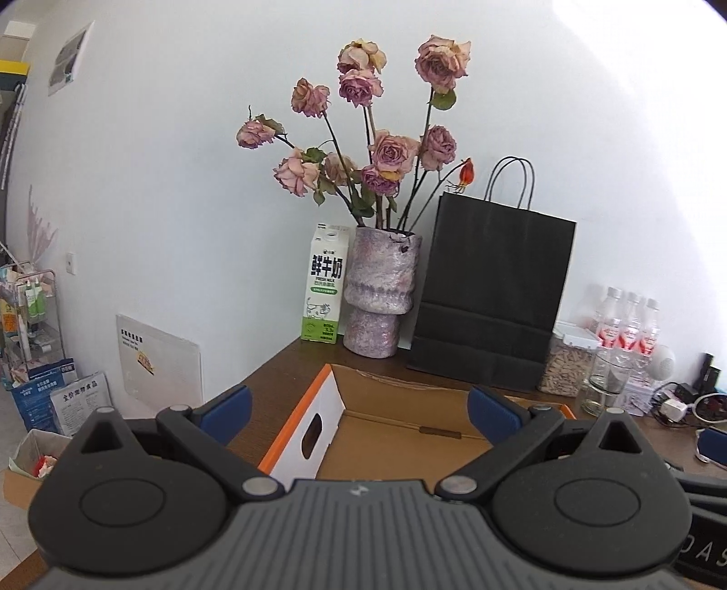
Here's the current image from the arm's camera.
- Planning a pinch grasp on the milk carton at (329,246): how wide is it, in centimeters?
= 7.1
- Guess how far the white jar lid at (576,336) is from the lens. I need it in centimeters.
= 54.2
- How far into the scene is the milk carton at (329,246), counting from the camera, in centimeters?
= 64.3
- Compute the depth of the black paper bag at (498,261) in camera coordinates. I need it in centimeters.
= 56.3
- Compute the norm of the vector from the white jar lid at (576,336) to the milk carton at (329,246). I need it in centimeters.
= 50.5
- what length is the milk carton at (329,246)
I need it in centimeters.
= 23.4
